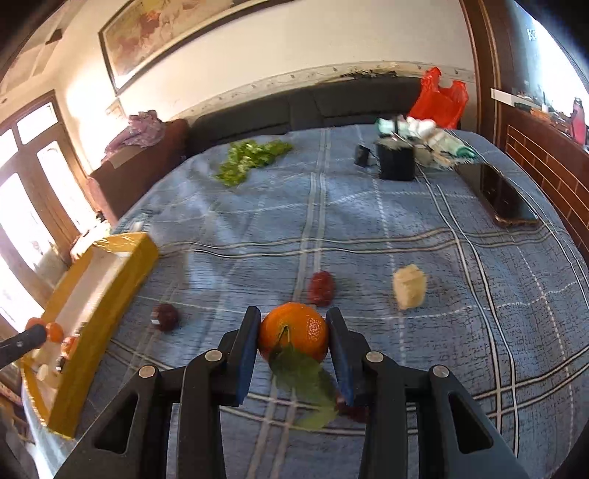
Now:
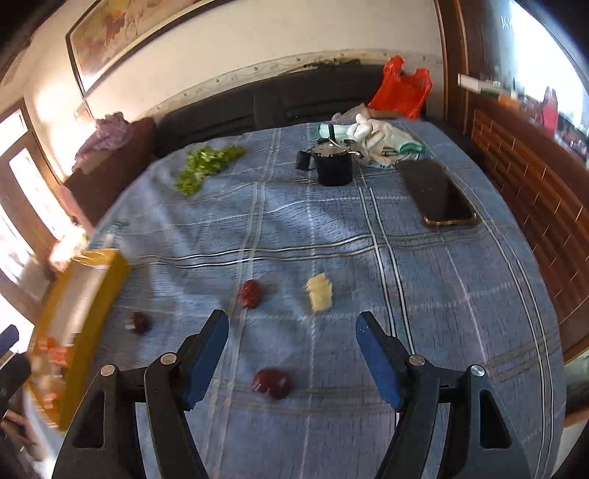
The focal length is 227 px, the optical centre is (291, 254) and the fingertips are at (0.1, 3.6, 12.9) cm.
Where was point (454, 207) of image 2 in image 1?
[518, 208]
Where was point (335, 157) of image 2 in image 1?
[403, 151]
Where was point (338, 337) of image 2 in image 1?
[433, 338]
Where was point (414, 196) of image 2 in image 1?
[479, 197]
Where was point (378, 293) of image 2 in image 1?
[467, 290]
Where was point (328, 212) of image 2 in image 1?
[401, 204]
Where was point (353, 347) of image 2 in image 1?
[453, 350]
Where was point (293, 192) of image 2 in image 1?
[357, 183]
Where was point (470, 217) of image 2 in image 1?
[534, 219]
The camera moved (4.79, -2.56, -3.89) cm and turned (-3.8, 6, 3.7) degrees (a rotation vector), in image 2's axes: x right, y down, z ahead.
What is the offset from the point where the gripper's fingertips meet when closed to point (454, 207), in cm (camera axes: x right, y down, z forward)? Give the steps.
Match in image 1: (518, 208)
Lens distortion: too large to triangulate
Depth ≈ 22.4 cm
Right of the camera ≈ 20.4 cm
Down from the camera ≈ -5.9 cm
From the fingertips = (right, down, depth) - fingertips = (20.4, -5.9, 22.4) - (0.1, 3.6, 12.9) = (20.3, -9.5, 9.5) cm
Between the fingers? no
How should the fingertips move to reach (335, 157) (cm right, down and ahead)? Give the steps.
Match in image 1: (403, 151)
Lens distortion: too large to triangulate
Depth ≈ 29.1 cm
Right of the camera ≈ 6.2 cm
Down from the camera ≈ -13.5 cm
From the fingertips = (right, down, depth) - fingertips = (6.2, -13.5, 29.1) - (0.1, 3.6, 12.9) = (6.1, -17.1, 16.2) cm
Between the fingers? no
